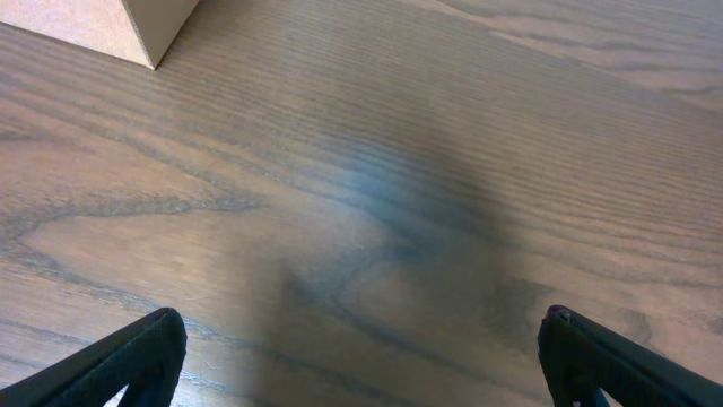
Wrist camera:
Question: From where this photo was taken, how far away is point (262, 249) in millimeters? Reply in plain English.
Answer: It's 175 mm away.

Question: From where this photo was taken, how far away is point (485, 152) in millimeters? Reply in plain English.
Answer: It's 222 mm away.

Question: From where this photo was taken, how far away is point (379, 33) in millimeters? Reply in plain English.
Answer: It's 245 mm away.

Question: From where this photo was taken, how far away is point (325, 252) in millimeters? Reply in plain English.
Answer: It's 180 mm away.

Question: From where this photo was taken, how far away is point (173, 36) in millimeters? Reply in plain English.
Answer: It's 210 mm away.

